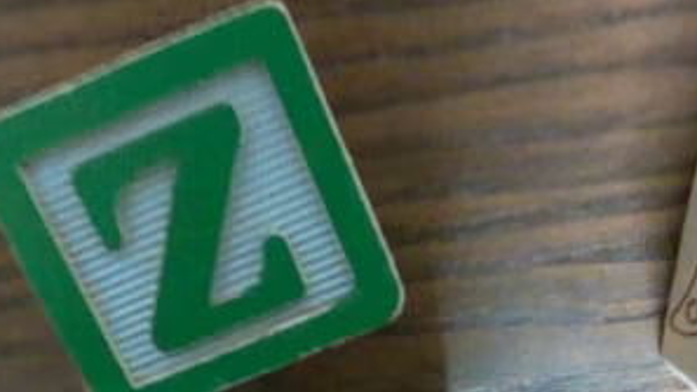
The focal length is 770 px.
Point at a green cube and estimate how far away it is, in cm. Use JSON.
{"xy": [167, 184], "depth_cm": 6.4}
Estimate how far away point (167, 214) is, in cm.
6.5
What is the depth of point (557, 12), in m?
0.09
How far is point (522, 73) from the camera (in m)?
0.09
